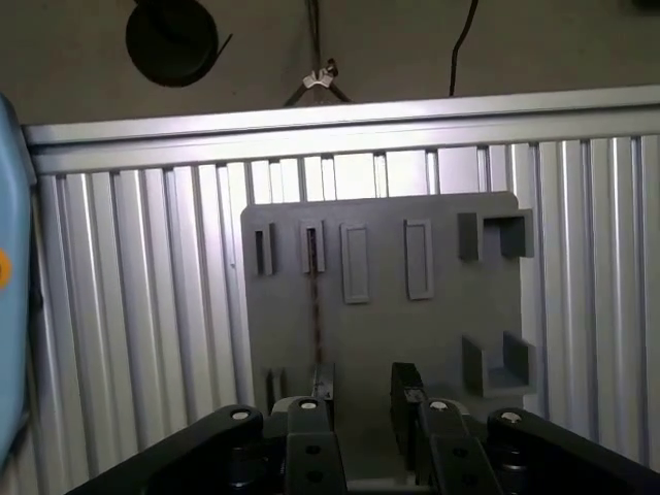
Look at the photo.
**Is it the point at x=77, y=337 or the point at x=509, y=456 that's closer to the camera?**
the point at x=509, y=456

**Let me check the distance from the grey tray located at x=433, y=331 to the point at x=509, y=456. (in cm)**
20.4 centimetres

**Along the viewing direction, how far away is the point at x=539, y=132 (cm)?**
30.9 centimetres

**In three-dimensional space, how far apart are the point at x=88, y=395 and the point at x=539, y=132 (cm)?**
40.1 centimetres

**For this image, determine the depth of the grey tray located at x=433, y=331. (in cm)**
30.8 centimetres

